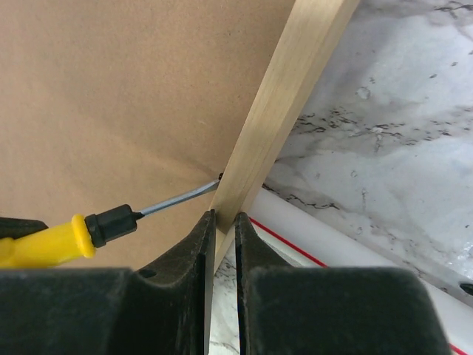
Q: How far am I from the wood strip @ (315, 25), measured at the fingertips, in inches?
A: 3.7 inches
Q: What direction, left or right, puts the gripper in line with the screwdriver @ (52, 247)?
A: left
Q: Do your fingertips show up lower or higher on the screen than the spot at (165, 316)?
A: higher
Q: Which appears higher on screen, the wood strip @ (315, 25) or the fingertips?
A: the wood strip @ (315, 25)
